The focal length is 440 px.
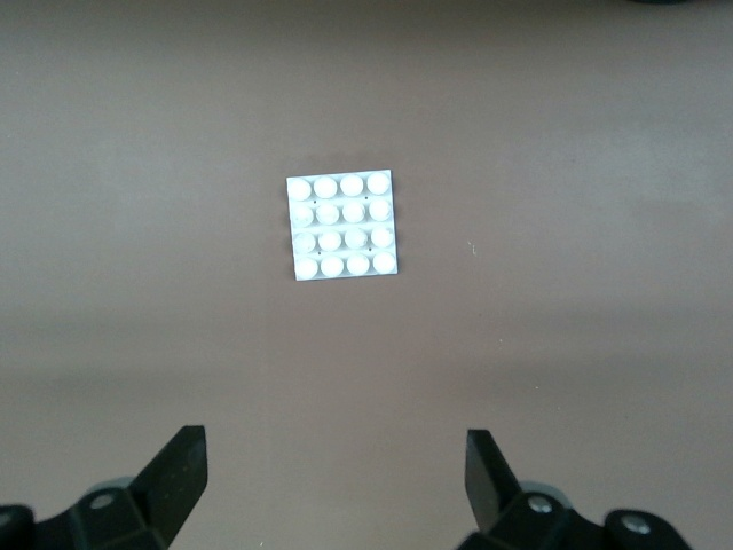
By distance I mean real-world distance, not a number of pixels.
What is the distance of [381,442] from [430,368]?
0.117 m

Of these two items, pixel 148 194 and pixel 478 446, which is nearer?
pixel 478 446

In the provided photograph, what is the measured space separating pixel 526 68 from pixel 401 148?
0.177 m

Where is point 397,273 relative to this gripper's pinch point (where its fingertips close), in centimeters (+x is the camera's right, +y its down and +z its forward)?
(4.7, -6.4, 39.3)

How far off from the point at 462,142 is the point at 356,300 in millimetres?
234

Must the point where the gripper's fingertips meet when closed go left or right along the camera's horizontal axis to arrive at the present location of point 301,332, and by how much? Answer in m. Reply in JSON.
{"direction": "left", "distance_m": 0.075}

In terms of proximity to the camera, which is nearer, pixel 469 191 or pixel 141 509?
pixel 141 509

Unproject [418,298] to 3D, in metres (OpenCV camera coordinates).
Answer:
(0.062, 0.027, 0.559)

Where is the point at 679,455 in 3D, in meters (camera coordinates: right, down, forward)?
(0.408, 0.235, 0.577)

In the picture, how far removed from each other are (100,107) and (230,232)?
0.714 feet

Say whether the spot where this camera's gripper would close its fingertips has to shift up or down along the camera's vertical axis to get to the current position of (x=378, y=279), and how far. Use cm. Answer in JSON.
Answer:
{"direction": "up", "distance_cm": 5.7}

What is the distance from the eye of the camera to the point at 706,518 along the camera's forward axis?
1.920ft

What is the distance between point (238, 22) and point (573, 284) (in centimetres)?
51.9

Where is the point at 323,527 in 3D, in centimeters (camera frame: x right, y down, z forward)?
(-6.1, 33.6, 58.9)

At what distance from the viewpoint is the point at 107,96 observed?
0.534m

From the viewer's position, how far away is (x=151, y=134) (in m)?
0.539

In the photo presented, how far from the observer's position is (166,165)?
54.3 centimetres

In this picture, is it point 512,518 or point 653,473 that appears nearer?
point 512,518

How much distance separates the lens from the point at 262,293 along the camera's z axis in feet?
1.834

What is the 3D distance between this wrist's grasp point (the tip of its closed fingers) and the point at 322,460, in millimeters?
456

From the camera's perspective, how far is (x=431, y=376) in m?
0.568

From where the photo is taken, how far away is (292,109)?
21.11 inches

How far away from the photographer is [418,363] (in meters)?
0.567

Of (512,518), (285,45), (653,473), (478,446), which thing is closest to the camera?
(512,518)

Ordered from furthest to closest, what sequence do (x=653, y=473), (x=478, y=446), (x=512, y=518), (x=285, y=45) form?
1. (x=653, y=473)
2. (x=285, y=45)
3. (x=478, y=446)
4. (x=512, y=518)

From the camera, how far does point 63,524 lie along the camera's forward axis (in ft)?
0.355

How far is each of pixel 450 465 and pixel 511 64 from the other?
0.509m
